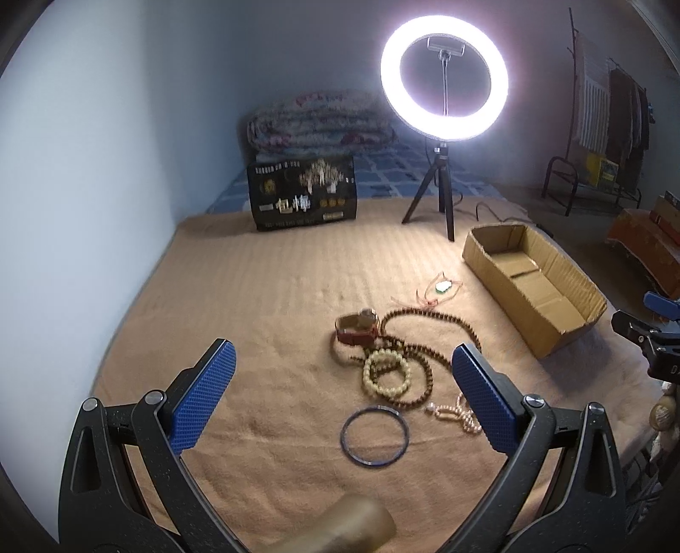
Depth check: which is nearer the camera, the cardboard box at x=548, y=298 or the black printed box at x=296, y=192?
The cardboard box.
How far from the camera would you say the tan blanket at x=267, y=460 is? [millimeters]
~210 millimeters.
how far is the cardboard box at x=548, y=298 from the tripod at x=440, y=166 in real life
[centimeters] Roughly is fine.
~34 centimeters.
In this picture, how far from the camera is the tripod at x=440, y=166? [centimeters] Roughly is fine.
~49 centimeters.
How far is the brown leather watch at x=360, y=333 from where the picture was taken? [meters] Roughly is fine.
~0.31 meters.
